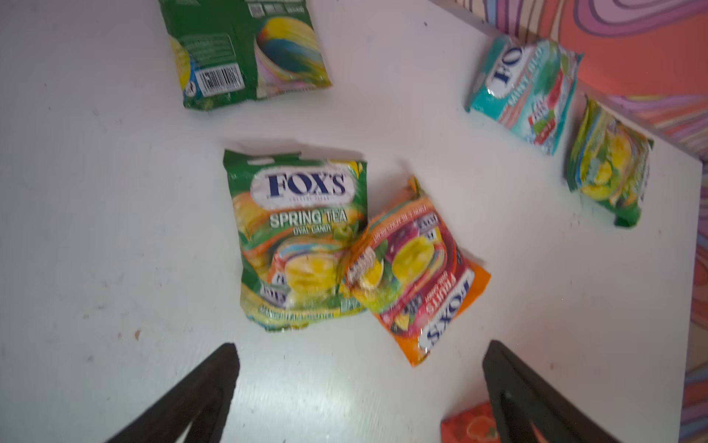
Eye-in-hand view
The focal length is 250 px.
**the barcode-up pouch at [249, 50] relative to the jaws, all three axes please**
92 millimetres left, 113 millimetres up, 198 millimetres forward

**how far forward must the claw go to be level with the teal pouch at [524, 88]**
263 millimetres

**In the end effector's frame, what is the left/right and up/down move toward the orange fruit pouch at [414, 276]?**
59 millimetres right, 67 millimetres down

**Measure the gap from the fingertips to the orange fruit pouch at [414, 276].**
156 millimetres

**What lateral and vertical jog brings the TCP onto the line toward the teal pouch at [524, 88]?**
204 millimetres right, 84 millimetres up

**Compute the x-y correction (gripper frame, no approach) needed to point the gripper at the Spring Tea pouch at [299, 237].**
47 millimetres left, 24 millimetres down

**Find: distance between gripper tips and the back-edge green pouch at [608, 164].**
430 millimetres

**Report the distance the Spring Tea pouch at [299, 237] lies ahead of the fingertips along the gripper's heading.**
125 millimetres

